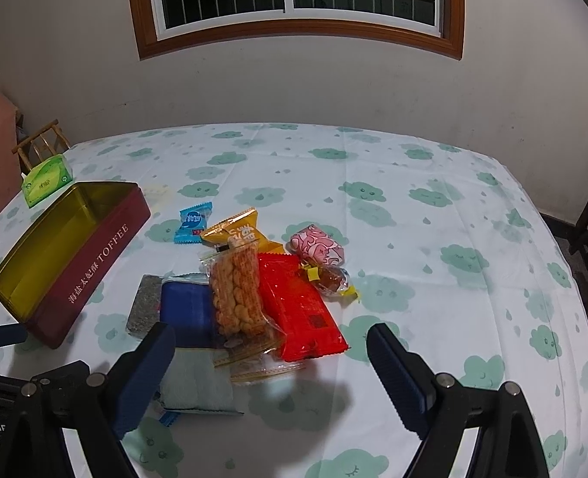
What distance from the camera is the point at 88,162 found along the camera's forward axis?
50.4 centimetres

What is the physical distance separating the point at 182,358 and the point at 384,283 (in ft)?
0.64

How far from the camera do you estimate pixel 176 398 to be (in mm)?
147

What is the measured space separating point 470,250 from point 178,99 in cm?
138.6

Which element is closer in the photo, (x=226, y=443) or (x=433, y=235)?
(x=226, y=443)

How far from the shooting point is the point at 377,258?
0.28 m

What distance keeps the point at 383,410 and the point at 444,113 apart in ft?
4.21

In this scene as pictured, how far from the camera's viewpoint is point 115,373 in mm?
63

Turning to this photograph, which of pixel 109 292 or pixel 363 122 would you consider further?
pixel 363 122

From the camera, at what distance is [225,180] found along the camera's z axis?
38.8cm

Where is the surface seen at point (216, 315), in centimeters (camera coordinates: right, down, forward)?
(-5.9, 5.9, 19.3)

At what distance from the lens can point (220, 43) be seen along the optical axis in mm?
938

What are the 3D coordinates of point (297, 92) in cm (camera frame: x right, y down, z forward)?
(2.9, -66.6, 107.8)

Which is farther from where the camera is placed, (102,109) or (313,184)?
(102,109)

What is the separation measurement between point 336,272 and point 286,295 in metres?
0.05

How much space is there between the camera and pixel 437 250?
0.28 m

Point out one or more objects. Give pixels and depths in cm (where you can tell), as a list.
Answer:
- cloud-print cloth (426, 253): 28.0 cm
- red packet (303, 310): 20.6 cm
- clear peanut bag (238, 292)
- green tissue pack (48, 180): 39.3 cm
- dark red toffee tin (97, 273): 24.3 cm
- orange packet (240, 232): 25.8 cm

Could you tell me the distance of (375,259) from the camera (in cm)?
27.4
